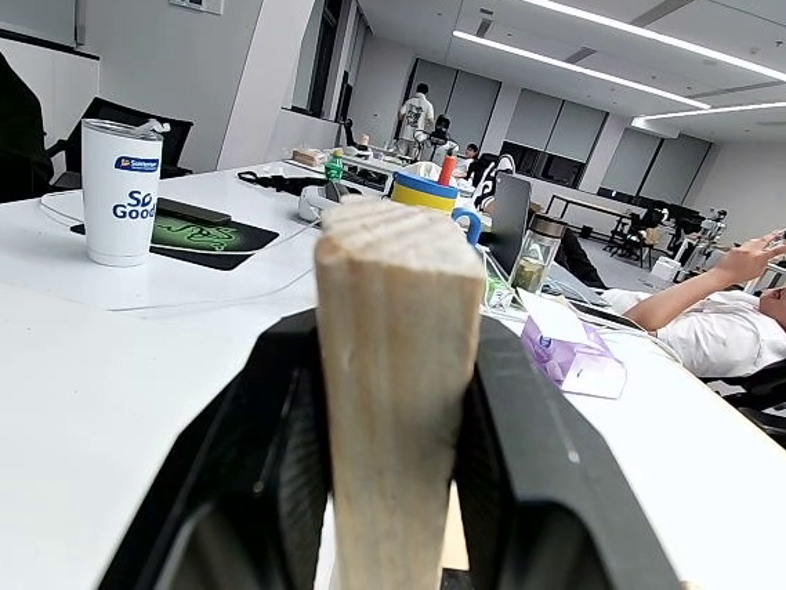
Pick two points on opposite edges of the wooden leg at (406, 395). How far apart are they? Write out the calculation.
Real size ≈ 2.2 cm
Opposite edges: (326, 395), (463, 395)
Size in the image = 463 − 326 = 137 px
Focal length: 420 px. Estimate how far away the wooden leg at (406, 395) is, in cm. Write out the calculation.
Distance from the camera = focal length × real size / size in the image = 420 × 2.2 / 137 = 6.7 cm
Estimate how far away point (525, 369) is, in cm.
6.5
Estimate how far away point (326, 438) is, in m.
0.072
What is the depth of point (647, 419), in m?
0.534
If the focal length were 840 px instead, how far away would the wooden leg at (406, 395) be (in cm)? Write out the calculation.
Distance from the camera = focal length × real size / size in the image = 840 × 2.2 / 137 = 13.5 cm
